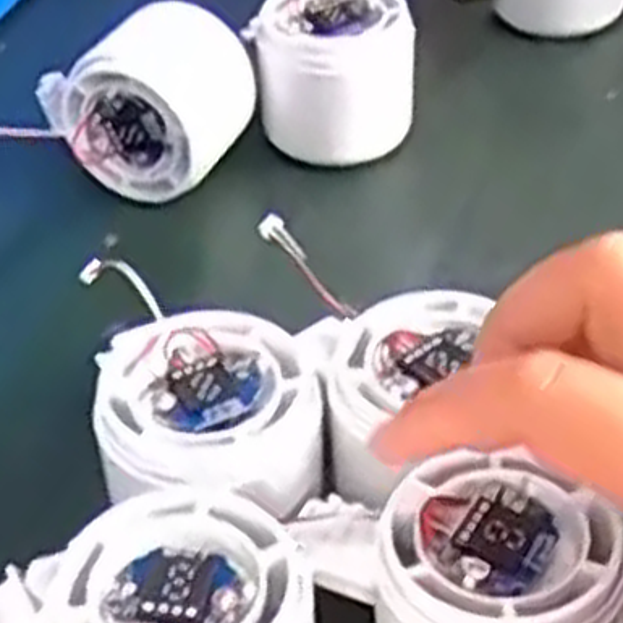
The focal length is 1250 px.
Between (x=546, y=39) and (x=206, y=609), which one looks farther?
(x=546, y=39)

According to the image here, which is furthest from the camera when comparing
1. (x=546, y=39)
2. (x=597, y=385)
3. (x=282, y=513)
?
(x=546, y=39)

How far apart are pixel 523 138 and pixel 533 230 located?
6.3 centimetres

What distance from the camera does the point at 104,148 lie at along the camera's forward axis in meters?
0.464

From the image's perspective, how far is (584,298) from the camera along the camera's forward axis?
10.20 inches

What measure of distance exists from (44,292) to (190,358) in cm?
13.7

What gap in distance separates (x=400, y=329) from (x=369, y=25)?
0.170m

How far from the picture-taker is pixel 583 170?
0.486 meters

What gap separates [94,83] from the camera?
0.448 metres

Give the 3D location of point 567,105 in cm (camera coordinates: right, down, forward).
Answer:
(10.4, -8.3, 51.7)

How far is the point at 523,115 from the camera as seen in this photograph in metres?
0.521

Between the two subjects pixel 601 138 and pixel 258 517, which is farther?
pixel 601 138

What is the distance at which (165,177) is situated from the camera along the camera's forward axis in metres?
0.462

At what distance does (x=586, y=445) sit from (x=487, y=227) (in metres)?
0.241

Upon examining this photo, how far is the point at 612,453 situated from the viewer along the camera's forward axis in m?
0.236

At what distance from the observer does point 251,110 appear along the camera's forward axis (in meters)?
0.475

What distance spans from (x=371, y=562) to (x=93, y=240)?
0.203 m

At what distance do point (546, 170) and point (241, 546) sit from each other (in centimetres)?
25.7

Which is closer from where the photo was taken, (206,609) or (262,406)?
(206,609)

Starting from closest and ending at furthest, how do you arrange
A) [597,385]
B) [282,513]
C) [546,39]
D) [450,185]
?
[597,385], [282,513], [450,185], [546,39]

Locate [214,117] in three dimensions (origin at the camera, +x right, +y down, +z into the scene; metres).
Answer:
(-0.035, -0.070, 0.461)

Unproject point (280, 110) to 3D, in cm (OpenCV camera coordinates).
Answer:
(-1.1, -7.5, 47.9)

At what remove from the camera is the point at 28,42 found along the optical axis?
1.919ft
